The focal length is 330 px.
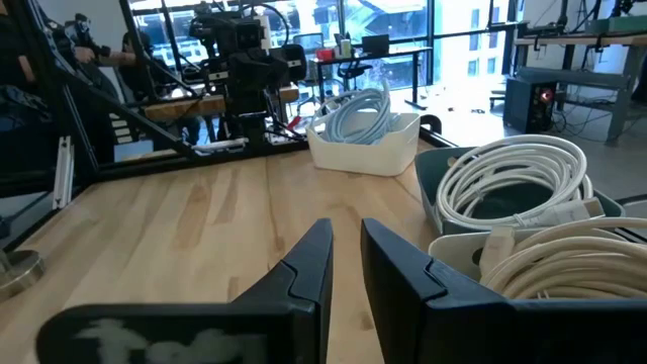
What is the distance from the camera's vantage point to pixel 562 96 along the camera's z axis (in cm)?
326.6

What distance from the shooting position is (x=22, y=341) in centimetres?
30.9

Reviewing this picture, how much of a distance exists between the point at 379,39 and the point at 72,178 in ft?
13.280

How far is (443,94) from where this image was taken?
4.725 metres

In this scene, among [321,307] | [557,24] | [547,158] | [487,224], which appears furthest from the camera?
[557,24]

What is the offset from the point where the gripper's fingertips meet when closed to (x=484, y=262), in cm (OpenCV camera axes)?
(10.8, 4.1, 12.9)

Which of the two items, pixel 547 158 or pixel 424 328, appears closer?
pixel 424 328

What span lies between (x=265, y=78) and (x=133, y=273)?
347mm

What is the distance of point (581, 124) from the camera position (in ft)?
10.258

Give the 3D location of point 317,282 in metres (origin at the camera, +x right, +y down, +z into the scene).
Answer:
(-0.001, 0.020, 0.066)

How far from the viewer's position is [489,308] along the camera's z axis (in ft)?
0.150

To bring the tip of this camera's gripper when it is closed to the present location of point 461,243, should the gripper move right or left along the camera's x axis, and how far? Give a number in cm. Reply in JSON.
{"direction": "right", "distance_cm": 9.7}

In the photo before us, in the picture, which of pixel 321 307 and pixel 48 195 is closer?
pixel 321 307

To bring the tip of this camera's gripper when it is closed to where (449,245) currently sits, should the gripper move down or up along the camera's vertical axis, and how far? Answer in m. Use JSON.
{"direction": "down", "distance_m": 0.031}

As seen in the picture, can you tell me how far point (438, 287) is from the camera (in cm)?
6.5

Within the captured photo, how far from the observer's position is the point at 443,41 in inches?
174.91

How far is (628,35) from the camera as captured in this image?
2.574 m

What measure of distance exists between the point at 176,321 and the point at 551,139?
407mm

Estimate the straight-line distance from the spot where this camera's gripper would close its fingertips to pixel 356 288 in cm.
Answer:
23.8

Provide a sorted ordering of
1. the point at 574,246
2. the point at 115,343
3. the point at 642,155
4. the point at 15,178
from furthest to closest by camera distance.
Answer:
1. the point at 642,155
2. the point at 15,178
3. the point at 574,246
4. the point at 115,343

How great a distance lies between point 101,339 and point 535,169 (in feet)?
1.351

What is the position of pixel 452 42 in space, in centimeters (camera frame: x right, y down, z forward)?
(177.4, -187.5, 445.2)

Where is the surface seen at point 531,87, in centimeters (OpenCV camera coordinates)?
(199.1, -88.8, 310.5)

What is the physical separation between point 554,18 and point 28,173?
14.904 feet

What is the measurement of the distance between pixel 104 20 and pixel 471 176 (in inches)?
130.43

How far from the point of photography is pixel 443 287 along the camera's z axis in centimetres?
6.5

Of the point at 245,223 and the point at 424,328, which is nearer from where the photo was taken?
the point at 424,328
